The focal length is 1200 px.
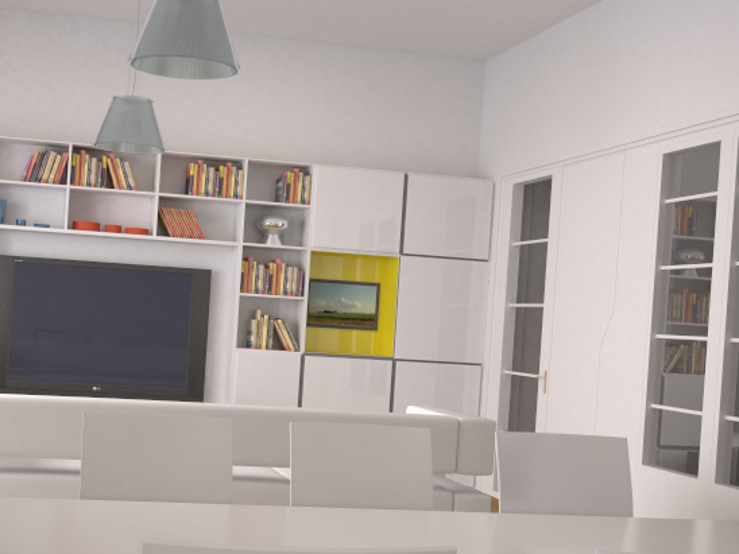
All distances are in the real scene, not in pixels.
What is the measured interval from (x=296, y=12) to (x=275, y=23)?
38cm

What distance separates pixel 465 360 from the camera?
964cm

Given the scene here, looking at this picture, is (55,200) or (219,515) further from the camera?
(55,200)

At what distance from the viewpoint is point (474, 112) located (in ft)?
33.2

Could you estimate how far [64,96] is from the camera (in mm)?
9167

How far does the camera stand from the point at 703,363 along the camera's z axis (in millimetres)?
6773

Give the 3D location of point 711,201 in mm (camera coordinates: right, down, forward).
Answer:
(1872, -410, 6839)

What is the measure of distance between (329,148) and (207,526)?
276 inches

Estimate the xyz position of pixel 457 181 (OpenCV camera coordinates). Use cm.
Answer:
(69, -75, 965)

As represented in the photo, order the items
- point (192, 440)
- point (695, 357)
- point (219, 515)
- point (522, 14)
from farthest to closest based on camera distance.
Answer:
1. point (522, 14)
2. point (695, 357)
3. point (192, 440)
4. point (219, 515)

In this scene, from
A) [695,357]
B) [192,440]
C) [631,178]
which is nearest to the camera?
[192,440]

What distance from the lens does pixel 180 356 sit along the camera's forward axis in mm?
9206

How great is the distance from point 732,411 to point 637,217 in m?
1.53

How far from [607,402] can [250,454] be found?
3136 millimetres

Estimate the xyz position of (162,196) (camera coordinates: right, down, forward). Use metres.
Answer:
(-1.58, -0.62, 9.05)

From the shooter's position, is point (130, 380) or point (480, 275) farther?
point (480, 275)

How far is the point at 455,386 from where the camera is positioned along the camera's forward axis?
9.61 m

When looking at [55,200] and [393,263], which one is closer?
[55,200]

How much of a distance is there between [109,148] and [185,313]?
209 cm

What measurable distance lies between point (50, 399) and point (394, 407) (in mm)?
4719

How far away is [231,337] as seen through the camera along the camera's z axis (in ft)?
30.3

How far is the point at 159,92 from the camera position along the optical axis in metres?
9.38

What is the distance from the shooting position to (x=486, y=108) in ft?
33.0
